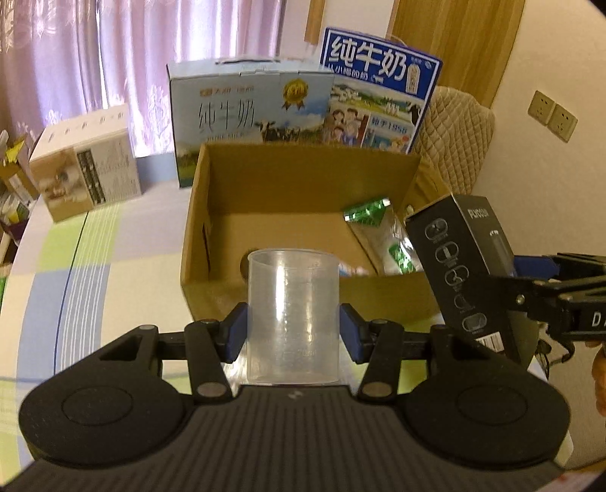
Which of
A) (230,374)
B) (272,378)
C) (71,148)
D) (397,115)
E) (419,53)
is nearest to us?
(272,378)

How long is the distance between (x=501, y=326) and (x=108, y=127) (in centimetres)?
51.5

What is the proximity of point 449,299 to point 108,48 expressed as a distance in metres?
1.431

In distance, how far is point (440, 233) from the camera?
159mm

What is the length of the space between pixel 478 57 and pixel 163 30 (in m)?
1.222

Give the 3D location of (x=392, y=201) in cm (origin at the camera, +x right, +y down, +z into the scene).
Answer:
(16.7, -6.8, 46.7)

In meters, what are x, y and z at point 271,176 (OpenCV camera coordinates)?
(-0.034, -0.092, 0.392)

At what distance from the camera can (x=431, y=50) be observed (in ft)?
1.708

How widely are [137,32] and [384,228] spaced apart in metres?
1.286

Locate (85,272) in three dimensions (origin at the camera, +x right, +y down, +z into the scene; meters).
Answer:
(-0.301, 0.045, 0.321)

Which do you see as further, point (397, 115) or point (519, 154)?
point (519, 154)

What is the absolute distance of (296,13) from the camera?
847 mm

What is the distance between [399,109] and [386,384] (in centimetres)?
54.5

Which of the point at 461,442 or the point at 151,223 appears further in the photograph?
the point at 151,223

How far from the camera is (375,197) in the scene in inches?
17.88

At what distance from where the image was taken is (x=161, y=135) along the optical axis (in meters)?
1.261

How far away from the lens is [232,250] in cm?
38.9

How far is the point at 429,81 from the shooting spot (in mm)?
427

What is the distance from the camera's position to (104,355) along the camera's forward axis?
0.222ft

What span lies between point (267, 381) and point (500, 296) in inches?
5.11

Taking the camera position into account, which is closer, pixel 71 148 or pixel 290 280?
pixel 290 280

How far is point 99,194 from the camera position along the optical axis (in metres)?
0.385

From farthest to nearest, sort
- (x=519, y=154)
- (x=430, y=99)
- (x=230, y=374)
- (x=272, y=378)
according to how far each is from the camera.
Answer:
(x=519, y=154) > (x=430, y=99) > (x=230, y=374) > (x=272, y=378)
